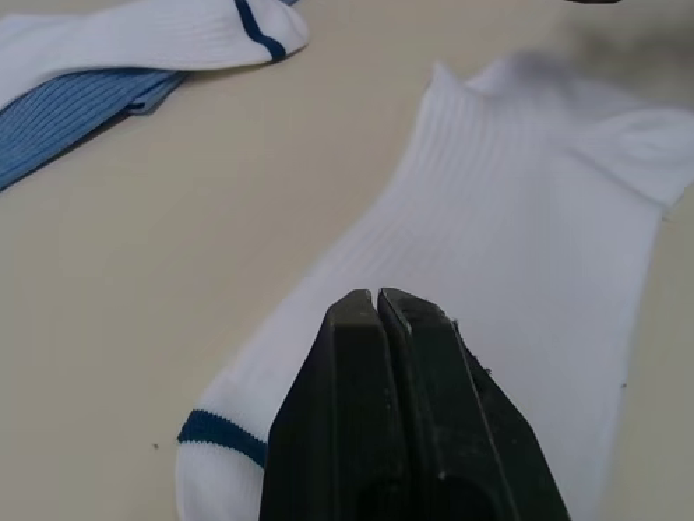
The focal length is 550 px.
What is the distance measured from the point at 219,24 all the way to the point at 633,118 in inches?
6.90

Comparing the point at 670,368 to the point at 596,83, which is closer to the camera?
the point at 670,368

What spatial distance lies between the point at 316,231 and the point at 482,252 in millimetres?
49

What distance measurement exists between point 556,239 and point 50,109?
0.192 meters

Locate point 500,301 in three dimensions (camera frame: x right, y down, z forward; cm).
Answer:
(3.9, 1.0, 14.4)

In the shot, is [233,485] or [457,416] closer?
[457,416]

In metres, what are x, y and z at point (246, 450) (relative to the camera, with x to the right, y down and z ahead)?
(-0.021, 0.040, 0.116)

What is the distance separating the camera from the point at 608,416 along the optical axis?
0.121 metres

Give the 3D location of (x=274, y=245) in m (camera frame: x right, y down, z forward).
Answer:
(-0.022, -0.005, 0.165)

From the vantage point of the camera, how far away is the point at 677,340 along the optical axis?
0.443 feet

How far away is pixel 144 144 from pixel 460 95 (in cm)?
12.0

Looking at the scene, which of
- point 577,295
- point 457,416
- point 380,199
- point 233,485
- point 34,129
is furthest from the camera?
point 34,129

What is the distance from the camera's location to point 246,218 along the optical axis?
0.570 ft

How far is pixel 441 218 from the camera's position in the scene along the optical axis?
0.167 m

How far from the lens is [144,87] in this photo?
0.738 feet

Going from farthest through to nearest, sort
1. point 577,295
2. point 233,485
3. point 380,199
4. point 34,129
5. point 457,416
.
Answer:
point 34,129 > point 380,199 > point 577,295 > point 233,485 > point 457,416

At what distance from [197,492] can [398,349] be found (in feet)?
0.202

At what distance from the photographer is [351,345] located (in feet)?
0.242

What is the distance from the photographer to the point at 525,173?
0.580ft

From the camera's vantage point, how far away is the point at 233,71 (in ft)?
0.816

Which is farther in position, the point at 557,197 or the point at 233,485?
the point at 557,197

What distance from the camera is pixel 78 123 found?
8.33 inches

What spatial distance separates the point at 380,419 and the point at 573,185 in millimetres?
134
